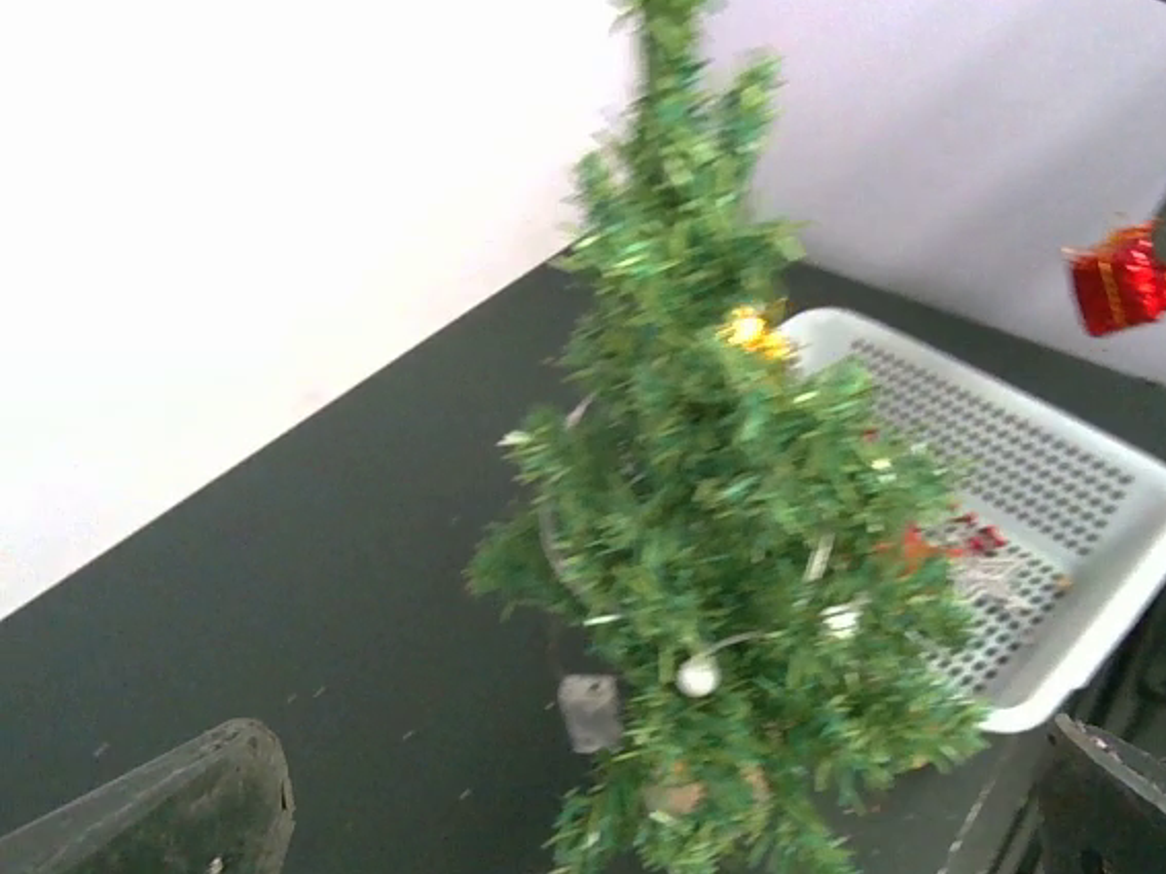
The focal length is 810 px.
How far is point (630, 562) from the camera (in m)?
0.284
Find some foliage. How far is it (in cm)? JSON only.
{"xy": [687, 502], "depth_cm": 29.3}
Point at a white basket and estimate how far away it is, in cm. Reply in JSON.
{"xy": [1099, 519], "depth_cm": 60.5}
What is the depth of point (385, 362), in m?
0.885
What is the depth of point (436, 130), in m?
0.809
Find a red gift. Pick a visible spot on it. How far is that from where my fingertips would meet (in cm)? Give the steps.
Where the fingertips would meet: pixel (665, 767), depth ≈ 9.6 cm
Red gift: pixel (1125, 286), depth ≈ 34.0 cm
Forward = object depth − fingertip depth = 34.0 − 9.6 = 24.4 cm
Right of the fingertips ≈ 19.7 cm
Down from the fingertips ≈ -11.9 cm
Distance = √(forward² + right² + down²) = √(24.4² + 19.7² + (-11.9)²) = 33.5 cm
